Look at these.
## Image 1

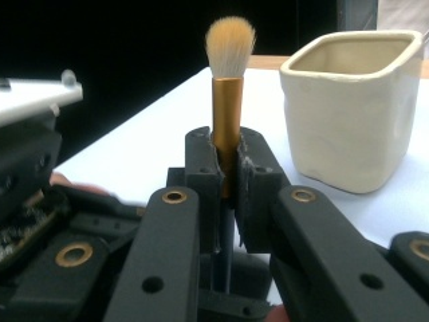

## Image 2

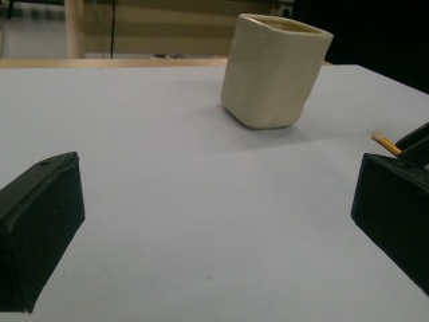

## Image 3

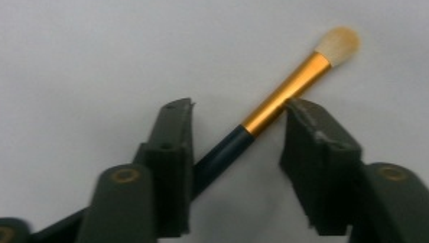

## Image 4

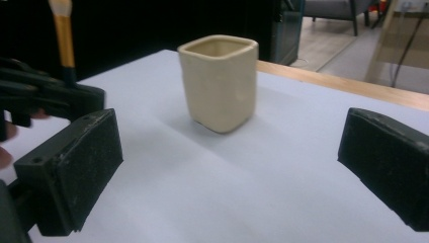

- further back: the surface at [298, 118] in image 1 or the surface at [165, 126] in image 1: surface at [165, 126] in image 1
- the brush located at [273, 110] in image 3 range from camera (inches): 4.2
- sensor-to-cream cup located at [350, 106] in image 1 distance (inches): 7.8
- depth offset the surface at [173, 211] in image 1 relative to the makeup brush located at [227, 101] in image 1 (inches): -1.1
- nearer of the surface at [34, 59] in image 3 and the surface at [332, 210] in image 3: surface at [332, 210] in image 3
